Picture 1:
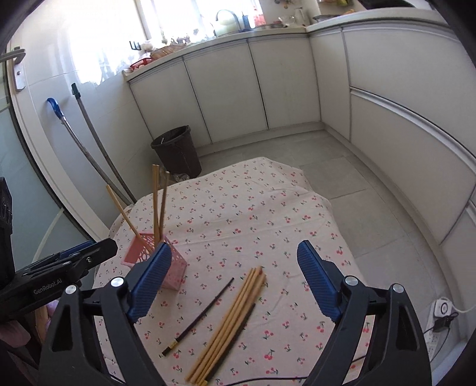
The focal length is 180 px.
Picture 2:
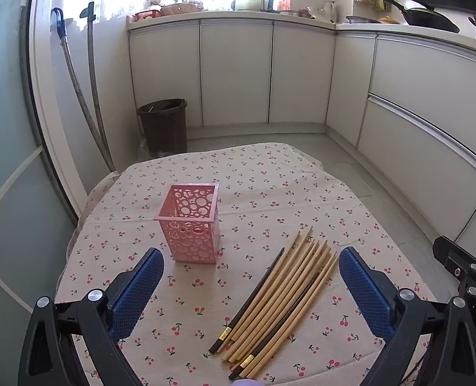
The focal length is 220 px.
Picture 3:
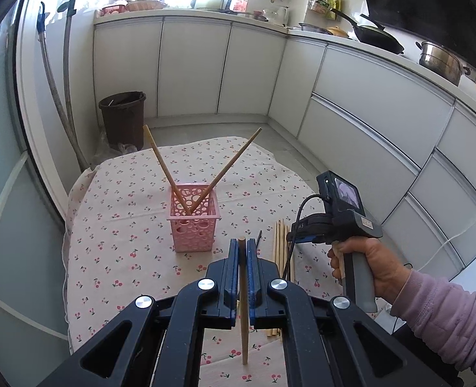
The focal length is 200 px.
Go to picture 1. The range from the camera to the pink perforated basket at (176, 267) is 31.9 cm.
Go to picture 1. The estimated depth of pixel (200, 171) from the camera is 115.3 cm.
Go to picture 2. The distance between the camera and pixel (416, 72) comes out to 51.9 cm.
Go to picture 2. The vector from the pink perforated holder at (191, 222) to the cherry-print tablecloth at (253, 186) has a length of 23.3 cm.
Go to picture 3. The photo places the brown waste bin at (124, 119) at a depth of 80.8 cm.
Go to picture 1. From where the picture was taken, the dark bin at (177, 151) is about 97.3 cm away.
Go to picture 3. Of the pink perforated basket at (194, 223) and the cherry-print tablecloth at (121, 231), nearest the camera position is the pink perforated basket.
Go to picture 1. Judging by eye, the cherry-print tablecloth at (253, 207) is 41.8 cm from the camera.
